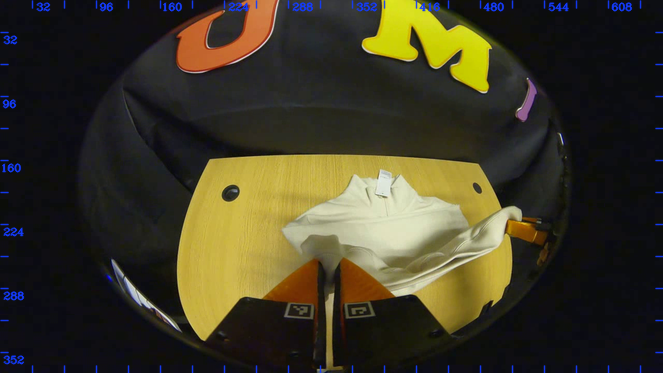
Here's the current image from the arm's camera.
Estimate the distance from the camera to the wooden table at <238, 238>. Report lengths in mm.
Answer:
294 mm
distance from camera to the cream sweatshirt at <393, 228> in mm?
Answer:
308 mm
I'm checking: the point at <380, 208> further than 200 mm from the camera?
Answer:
yes
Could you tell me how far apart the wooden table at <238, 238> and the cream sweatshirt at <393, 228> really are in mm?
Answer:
321 mm
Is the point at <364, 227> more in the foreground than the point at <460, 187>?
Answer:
yes
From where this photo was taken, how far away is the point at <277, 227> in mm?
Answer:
315 mm
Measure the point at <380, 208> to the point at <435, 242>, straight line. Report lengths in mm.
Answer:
148 mm
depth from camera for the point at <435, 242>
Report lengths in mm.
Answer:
273 mm
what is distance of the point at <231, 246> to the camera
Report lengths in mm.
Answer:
281 mm
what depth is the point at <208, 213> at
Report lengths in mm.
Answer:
316 mm
